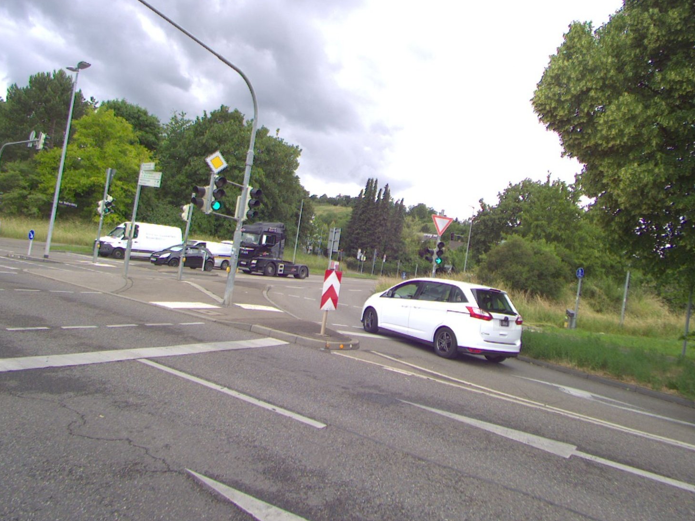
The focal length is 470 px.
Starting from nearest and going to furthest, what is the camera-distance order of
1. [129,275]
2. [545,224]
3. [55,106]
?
1. [129,275]
2. [545,224]
3. [55,106]

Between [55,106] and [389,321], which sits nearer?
[389,321]

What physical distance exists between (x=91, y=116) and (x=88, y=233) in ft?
51.4

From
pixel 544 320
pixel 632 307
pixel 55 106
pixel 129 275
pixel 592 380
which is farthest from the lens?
pixel 55 106

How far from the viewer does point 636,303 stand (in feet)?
89.0

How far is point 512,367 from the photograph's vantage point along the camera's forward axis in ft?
33.8

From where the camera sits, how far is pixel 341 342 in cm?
868

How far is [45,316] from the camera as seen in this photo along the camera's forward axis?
7896mm

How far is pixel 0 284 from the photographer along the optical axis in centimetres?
1098

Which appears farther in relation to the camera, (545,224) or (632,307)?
(545,224)

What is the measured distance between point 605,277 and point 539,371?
24.2 metres

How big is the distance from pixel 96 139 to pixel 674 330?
170 feet

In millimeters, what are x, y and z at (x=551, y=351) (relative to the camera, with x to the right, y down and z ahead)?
(5059, 2171, 11575)

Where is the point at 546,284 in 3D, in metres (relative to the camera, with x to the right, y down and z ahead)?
(10.92, 1.30, 25.59)

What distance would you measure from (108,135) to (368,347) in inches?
1958

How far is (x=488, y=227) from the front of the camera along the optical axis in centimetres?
4407

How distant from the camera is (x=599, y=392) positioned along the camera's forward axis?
861cm

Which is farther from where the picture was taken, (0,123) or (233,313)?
(0,123)

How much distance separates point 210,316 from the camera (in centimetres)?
1034

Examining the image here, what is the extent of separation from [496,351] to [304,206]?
209ft

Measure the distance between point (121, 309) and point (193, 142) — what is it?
52371 millimetres

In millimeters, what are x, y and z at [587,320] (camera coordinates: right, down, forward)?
(12037, 2910, 23326)

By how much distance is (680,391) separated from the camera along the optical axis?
9.21m
